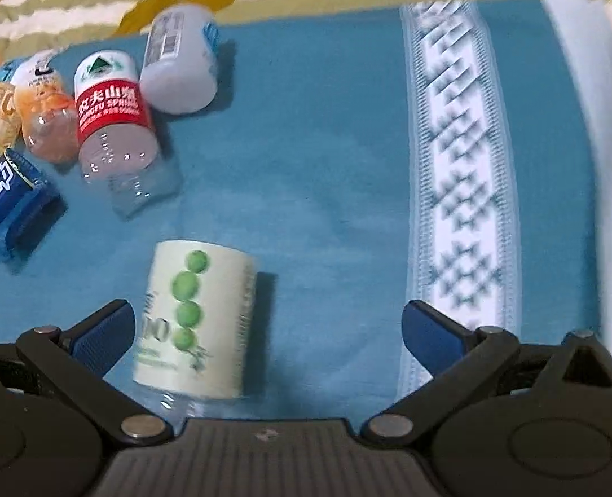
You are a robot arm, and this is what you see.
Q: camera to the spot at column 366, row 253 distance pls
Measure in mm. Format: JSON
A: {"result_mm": 267}
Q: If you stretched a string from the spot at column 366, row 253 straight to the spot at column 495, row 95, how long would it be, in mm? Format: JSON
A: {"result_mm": 157}
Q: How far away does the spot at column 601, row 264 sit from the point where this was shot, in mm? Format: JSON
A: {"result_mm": 211}
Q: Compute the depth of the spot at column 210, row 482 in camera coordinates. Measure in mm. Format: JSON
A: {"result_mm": 48}
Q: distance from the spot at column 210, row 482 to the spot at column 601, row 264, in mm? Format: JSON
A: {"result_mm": 252}
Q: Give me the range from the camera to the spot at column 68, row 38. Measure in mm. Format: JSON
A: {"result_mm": 669}
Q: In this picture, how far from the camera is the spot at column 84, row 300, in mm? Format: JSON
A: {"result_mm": 292}
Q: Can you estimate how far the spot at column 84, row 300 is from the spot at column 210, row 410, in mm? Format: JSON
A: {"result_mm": 132}
